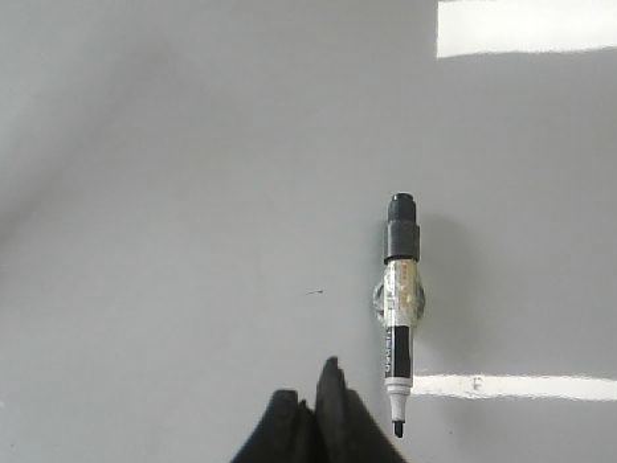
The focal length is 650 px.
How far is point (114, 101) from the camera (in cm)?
41.3
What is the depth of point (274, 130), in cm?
40.6
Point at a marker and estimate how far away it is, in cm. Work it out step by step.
Pixel: (403, 294)
Endpoints: (403, 193), (403, 422)
Span in pixels = 422 - 193 = 229 px
Real span ≈ 12.9 cm
Depth = focal length × real span / span in pixels = 650 × 12.9 / 229 = 36.6 cm
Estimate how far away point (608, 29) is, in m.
0.413
